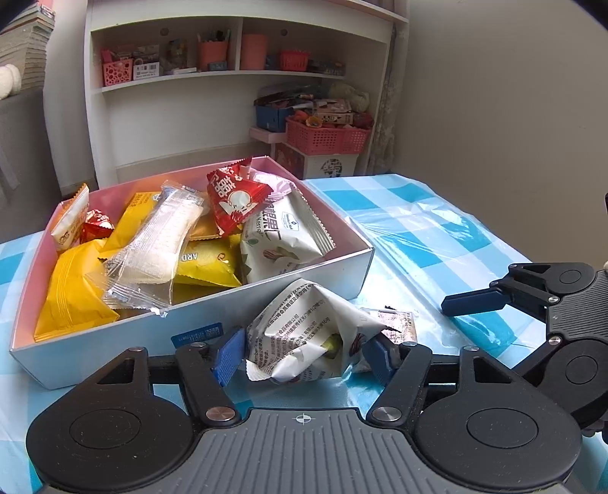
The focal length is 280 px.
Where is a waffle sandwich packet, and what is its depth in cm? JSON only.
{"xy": [309, 333], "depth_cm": 12.7}
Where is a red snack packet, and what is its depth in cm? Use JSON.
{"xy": [235, 196], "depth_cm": 20.1}
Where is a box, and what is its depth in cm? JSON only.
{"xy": [151, 330], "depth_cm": 13.5}
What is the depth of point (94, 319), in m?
0.137
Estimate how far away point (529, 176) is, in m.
0.614
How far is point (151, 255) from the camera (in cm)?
14.4
